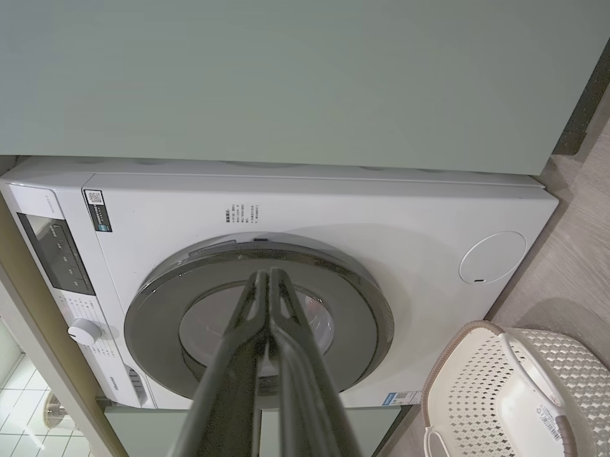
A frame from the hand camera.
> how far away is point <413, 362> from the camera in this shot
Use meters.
Estimated at 0.706 meters.
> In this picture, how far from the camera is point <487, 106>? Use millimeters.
I'd say 409 millimeters.
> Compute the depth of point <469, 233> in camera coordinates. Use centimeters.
Maybe 51.4 centimeters.
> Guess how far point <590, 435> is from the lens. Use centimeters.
Its depth is about 34.9 centimeters.
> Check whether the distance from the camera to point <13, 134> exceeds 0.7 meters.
no
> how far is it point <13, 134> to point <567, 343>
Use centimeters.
They're about 78.2 centimeters apart.
